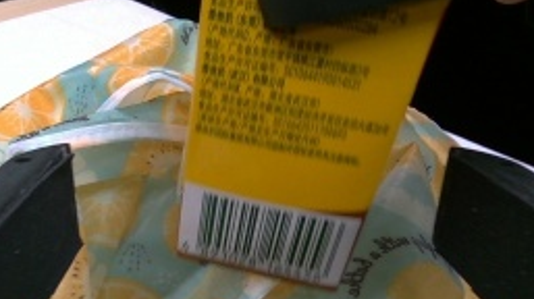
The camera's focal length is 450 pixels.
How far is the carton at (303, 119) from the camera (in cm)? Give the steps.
Actual size ≈ 3.9 cm
Endpoints: (197, 79), (389, 151)
Size in pixels = √((389 - 197)² + (151 - 79)²) = 205 px
Distance from the camera = focal length · actual size / size in pixels = 450 · 3.9 / 205 = 8.6 cm
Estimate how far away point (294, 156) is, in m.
0.088
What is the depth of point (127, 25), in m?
0.423
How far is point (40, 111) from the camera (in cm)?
18.3
